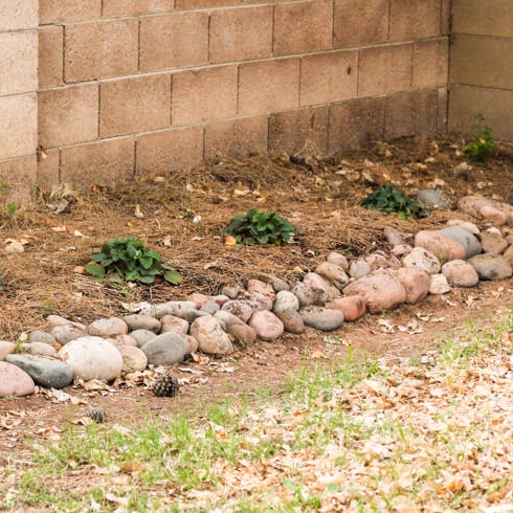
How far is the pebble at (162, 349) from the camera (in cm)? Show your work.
Edges: (140, 347), (190, 347)
True size: about 18.0 cm
Size in pixels = 190 - 140 = 50 px
Focal length: about 2800 px
Distance = focal length * true size / size in pixels = 2800 * 18.0 / 50 = 1008.0 cm
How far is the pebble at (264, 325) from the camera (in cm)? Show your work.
Edges: (256, 311), (276, 339)
True size: about 13.3 cm
Size in pixels = sqrt((276 - 256)^2 + (339 - 311)^2) = 34 px
Distance = focal length * true size / size in pixels = 2800 * 13.3 / 34 = 1095.3 cm
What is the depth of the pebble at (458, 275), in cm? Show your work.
Edges: (441, 273), (477, 273)
True size: about 15.8 cm
Size in pixels = 477 - 441 = 36 px
Distance = focal length * true size / size in pixels = 2800 * 15.8 / 36 = 1228.9 cm
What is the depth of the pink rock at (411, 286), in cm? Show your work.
Edges: (412, 266), (412, 304)
True size: about 16.0 cm
Size in pixels = 304 - 266 = 38 px
Distance = focal length * true size / size in pixels = 2800 * 16.0 / 38 = 1178.9 cm
